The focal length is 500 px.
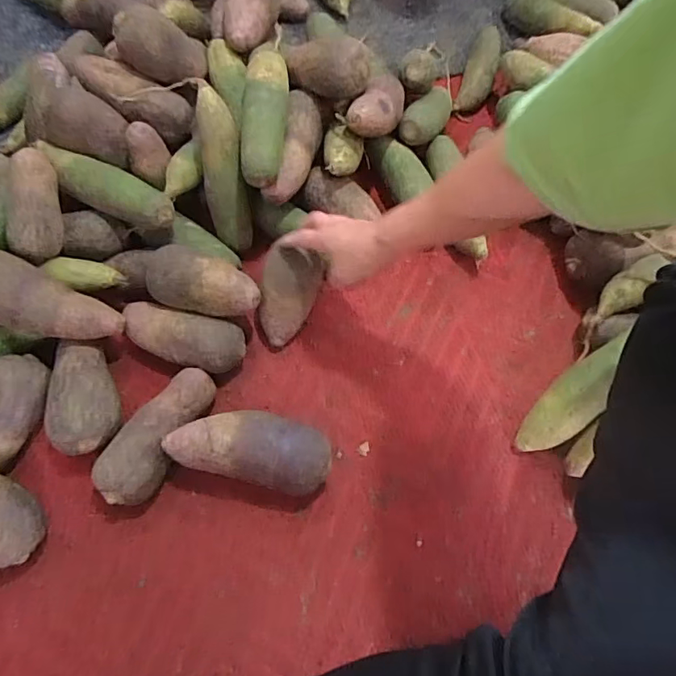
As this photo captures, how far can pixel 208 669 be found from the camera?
1.643 ft

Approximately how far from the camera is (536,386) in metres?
0.631

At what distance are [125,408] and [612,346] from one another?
0.592m

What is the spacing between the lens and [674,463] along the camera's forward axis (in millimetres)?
308

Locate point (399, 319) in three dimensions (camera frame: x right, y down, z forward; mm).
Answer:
(83, -26, 667)

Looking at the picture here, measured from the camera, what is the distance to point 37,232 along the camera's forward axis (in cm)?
57.5

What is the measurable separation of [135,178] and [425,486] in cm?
51.8

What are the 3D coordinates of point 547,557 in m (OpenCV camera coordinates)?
(0.235, 0.246, 0.557)

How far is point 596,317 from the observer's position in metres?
0.613

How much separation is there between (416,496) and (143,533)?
0.312 m

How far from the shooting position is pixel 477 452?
1.972 ft

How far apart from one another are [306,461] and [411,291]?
0.288 m

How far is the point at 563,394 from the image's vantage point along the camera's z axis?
578mm

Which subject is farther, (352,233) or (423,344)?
(423,344)

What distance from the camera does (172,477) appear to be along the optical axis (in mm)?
578

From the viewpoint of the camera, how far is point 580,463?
55.5 cm

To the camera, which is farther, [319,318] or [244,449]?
[319,318]

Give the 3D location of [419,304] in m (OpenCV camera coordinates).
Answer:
(0.111, -0.046, 0.677)

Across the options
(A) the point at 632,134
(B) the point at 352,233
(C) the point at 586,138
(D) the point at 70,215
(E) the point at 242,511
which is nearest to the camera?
(A) the point at 632,134

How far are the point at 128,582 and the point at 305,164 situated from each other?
1.741 feet

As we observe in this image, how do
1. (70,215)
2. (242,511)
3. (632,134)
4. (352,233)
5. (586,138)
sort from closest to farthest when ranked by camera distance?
(632,134)
(586,138)
(352,233)
(242,511)
(70,215)

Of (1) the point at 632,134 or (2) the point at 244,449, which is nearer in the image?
(1) the point at 632,134

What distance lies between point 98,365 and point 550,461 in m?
0.545
